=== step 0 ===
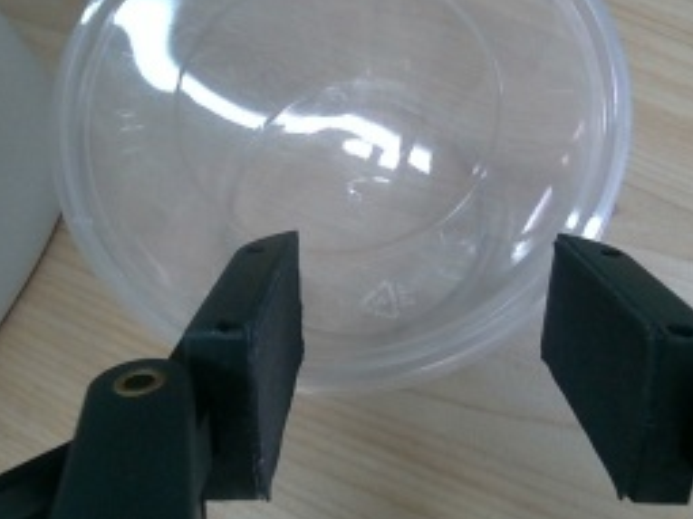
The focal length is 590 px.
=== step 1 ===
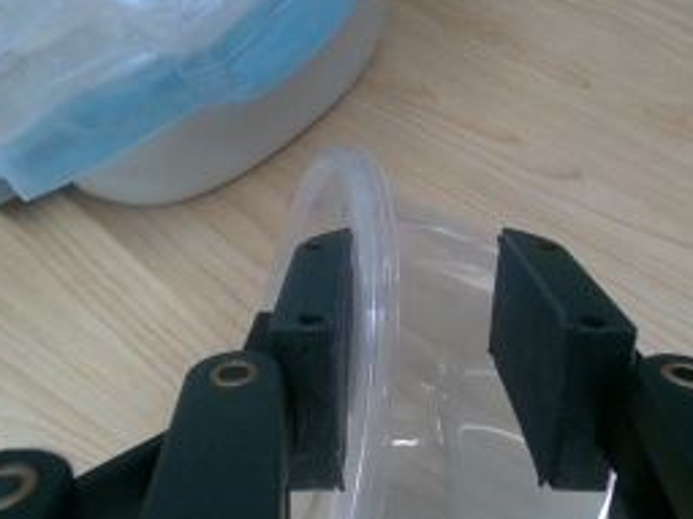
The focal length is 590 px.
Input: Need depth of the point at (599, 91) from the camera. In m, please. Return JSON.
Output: {"estimate_m": 0.290}
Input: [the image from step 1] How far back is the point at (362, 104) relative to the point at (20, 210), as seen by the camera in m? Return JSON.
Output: {"estimate_m": 0.038}
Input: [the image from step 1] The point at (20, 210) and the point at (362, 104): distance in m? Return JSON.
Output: {"estimate_m": 0.154}
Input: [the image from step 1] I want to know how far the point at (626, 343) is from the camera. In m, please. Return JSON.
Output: {"estimate_m": 0.073}
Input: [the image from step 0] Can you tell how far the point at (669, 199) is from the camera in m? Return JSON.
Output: {"estimate_m": 0.179}
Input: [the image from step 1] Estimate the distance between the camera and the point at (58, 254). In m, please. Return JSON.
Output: {"estimate_m": 0.232}
